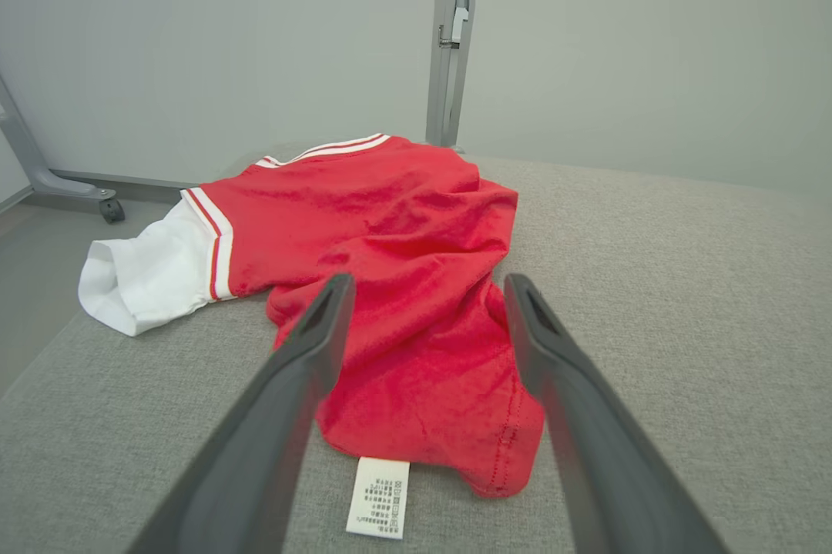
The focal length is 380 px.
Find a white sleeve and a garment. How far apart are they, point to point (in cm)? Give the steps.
White sleeve: at (144, 282), depth ~ 26.2 cm
Garment: at (377, 208), depth ~ 28.7 cm
Difference in the image plane ~ 17.2 cm
Depth difference = 28.7 - 26.2 = 2.5 cm
Total distance = sqrt(difference in the image plane**2 + depth difference**2) = sqrt(17.2**2 + 2.5**2) = 17.4 cm
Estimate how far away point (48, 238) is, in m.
0.822
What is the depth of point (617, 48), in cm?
59.7
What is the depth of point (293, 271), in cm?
23.1
